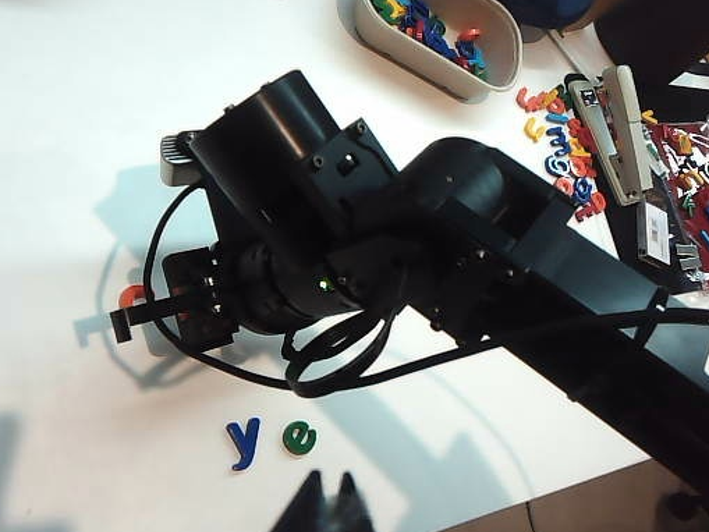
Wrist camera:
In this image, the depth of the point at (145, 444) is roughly 16.6 inches.
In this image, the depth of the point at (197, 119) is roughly 19.9 inches.
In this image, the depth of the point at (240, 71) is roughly 21.1 inches.
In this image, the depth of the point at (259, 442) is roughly 18.0 inches.
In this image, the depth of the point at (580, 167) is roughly 28.0 inches.
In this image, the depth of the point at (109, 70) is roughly 19.0 inches.
